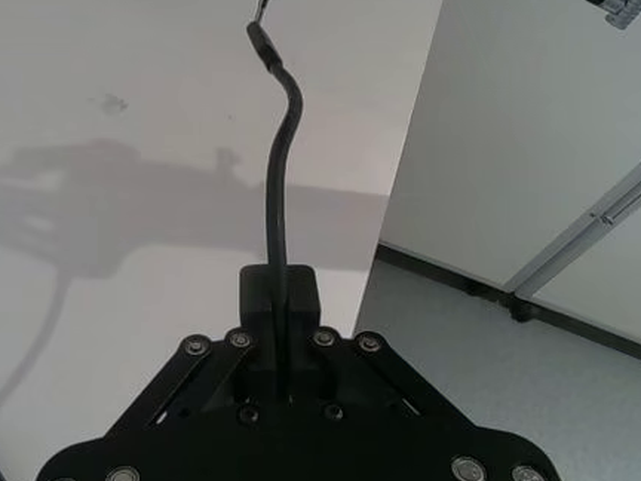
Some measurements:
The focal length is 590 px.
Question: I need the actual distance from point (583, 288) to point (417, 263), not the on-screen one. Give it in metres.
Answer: around 0.38 m

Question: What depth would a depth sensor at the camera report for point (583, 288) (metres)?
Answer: around 1.39 m

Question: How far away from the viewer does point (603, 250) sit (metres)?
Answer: around 1.28 m

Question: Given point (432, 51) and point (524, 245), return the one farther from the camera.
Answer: point (524, 245)

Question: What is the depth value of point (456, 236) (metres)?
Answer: around 1.35 m

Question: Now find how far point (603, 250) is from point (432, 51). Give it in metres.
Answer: around 0.59 m

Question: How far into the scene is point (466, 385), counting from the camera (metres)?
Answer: around 1.38 m

